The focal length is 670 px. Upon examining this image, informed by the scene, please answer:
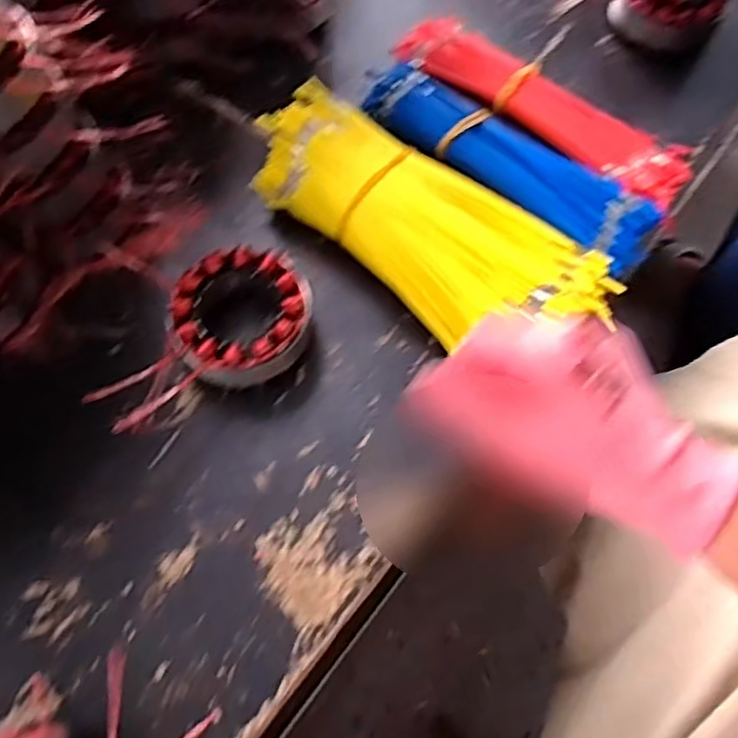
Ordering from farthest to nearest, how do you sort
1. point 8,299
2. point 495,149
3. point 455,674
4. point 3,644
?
point 455,674 > point 495,149 > point 8,299 > point 3,644

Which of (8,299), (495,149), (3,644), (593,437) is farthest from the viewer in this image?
(495,149)

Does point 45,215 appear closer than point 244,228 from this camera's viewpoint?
Yes

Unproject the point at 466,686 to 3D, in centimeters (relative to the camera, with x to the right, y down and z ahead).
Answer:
(12.6, 40.8, 86.5)

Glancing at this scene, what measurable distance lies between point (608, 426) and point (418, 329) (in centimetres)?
17.6

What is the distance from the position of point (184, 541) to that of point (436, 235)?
0.794 ft

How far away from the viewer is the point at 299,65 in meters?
0.539

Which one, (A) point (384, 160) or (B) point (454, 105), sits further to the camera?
(B) point (454, 105)

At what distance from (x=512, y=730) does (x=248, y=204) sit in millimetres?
722

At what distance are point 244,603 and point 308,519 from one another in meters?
0.058

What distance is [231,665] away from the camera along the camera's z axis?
36.3 centimetres

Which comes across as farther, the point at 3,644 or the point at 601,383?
the point at 3,644

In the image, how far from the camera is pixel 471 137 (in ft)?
1.633

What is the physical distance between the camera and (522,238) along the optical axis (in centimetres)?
43.5

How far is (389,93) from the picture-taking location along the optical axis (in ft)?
1.652

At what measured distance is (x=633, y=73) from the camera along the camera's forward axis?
57.8 centimetres

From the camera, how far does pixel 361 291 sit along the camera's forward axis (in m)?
0.470

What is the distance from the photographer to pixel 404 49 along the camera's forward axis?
55.9 cm

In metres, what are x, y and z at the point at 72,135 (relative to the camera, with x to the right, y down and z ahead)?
(-0.179, -0.141, 0.407)

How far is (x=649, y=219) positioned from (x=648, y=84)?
0.608ft

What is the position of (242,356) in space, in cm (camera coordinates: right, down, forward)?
(-7.7, -0.8, 41.1)

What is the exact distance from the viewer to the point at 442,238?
1.403ft

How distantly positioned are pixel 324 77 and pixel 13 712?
1.588ft
